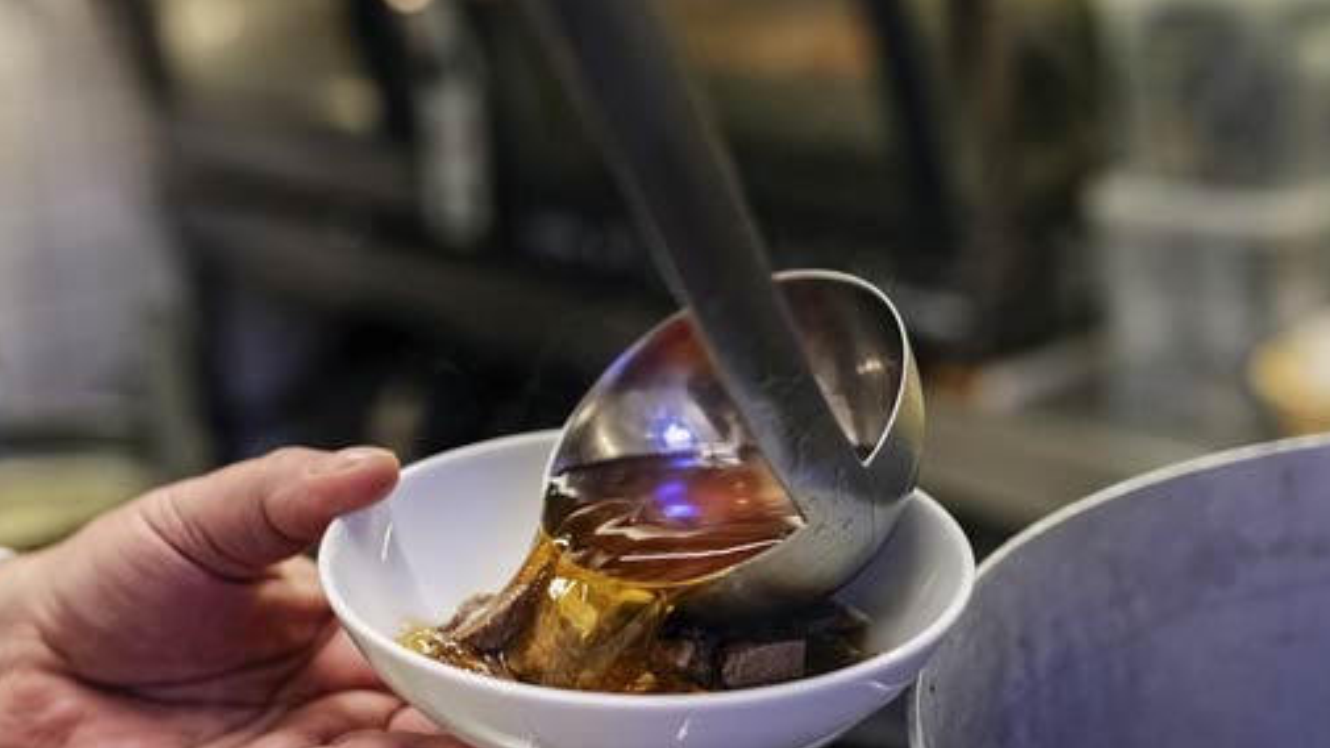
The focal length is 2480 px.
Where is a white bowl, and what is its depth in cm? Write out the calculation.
Pixel: (588, 728)
Edges: (325, 591), (904, 686)
Apparent span = √((904 − 325)² + (686 − 591)²) = 587 px
Actual span ≈ 14.8 cm
Depth = focal length × actual span ÷ apparent span = 2480 × 14.8 ÷ 587 = 62.5 cm
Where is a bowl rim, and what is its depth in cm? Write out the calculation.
Pixel: (620, 699)
Edges: (325, 599), (936, 641)
Apparent span = √((936 − 325)² + (641 − 599)²) = 612 px
Actual span ≈ 14.3 cm
Depth = focal length × actual span ÷ apparent span = 2480 × 14.3 ÷ 612 = 57.9 cm
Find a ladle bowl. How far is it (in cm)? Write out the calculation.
Pixel: (709, 422)
Edges: (564, 422), (920, 441)
Apparent span = √((920 − 564)² + (441 − 422)²) = 357 px
Actual span ≈ 9.3 cm
Depth = focal length × actual span ÷ apparent span = 2480 × 9.3 ÷ 357 = 64.6 cm
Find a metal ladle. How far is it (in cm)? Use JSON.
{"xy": [709, 264], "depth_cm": 51.7}
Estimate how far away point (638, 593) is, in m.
0.645
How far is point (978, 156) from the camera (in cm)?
138.5
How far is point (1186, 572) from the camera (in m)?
0.631
